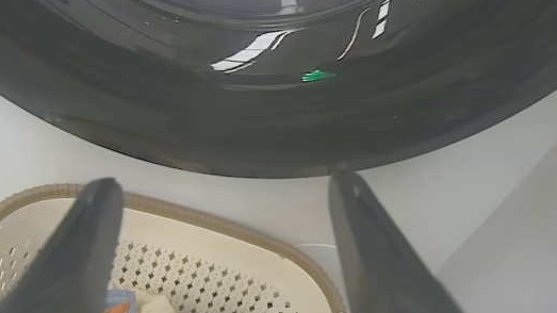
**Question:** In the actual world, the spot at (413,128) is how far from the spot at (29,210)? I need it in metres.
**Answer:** I get 0.303 m.

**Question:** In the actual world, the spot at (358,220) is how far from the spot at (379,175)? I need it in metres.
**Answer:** I get 0.345 m.

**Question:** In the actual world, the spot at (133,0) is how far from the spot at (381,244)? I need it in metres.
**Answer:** I get 0.280 m.

